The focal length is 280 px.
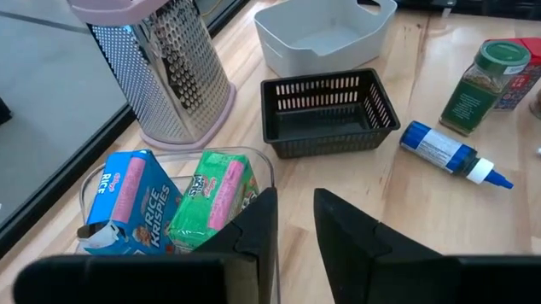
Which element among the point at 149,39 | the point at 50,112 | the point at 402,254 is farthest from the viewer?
the point at 50,112

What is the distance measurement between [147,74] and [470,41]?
0.524 metres

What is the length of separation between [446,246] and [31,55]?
3.119 meters

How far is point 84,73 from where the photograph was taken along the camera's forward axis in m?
2.082

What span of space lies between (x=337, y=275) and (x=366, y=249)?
2.4cm

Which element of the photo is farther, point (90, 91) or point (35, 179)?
point (90, 91)

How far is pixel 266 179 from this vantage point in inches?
13.69

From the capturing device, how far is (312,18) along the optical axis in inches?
19.33

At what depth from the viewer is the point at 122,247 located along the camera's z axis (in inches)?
7.31

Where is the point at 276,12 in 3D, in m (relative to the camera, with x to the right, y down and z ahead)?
(0.009, -0.227, 0.450)

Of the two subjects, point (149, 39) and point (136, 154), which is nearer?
point (136, 154)

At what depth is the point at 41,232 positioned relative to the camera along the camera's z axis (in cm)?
33.4

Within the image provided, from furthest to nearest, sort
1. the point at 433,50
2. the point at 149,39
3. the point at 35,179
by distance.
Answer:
the point at 35,179
the point at 433,50
the point at 149,39

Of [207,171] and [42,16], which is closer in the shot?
[207,171]

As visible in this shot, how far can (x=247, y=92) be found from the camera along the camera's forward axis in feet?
1.494

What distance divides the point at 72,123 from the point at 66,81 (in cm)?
50.5

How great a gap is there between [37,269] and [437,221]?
1.108ft

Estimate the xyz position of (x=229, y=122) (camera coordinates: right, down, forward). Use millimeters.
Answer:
(-63, -44, 418)

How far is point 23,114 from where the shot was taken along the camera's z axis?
6.099ft

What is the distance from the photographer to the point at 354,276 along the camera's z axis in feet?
0.222

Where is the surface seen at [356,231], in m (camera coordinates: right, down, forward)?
(0.021, 0.020, 0.068)

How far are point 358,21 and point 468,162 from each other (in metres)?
0.320

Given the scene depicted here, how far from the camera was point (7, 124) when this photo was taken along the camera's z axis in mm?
1806
